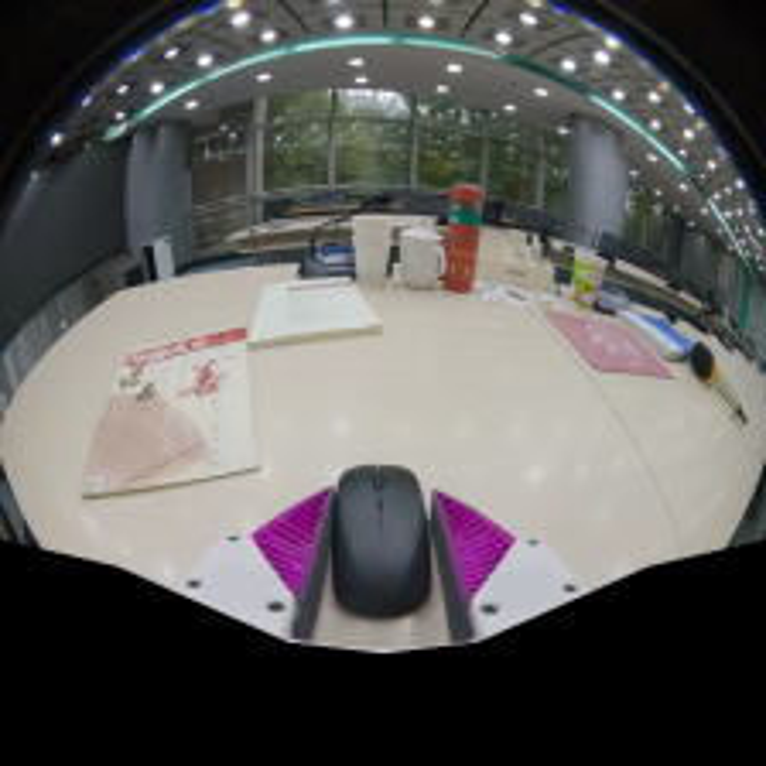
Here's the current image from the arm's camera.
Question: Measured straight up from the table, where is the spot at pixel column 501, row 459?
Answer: 0.0 cm.

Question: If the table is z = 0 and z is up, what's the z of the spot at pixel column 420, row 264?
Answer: 5.2 cm.

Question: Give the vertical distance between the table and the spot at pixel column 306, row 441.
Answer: 0.0 cm.

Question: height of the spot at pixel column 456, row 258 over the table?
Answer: 6.8 cm.

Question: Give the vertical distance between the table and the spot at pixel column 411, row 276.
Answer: 2.5 cm.

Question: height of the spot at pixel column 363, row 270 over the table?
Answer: 3.5 cm.

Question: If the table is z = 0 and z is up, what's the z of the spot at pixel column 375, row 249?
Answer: 7.8 cm.

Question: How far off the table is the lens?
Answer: 18.8 cm.

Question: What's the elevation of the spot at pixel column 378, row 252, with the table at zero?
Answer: 7.2 cm.

